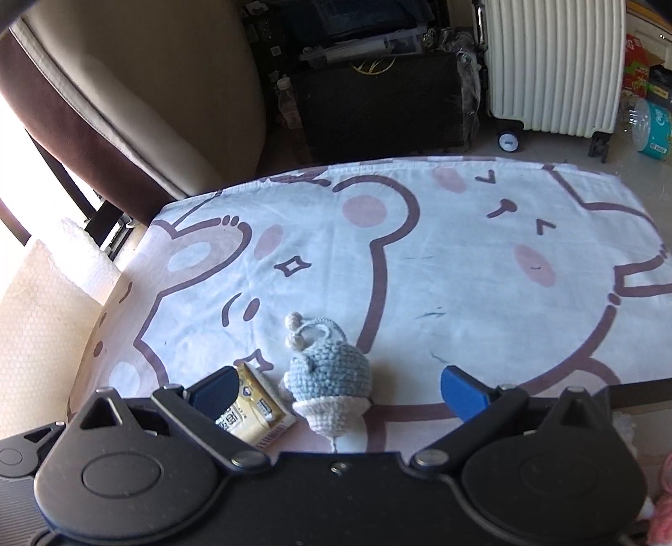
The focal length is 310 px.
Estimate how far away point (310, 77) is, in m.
0.533
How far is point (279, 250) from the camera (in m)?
0.311
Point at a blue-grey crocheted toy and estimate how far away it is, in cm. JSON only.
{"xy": [327, 380], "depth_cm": 17.2}
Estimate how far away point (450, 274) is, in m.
0.248
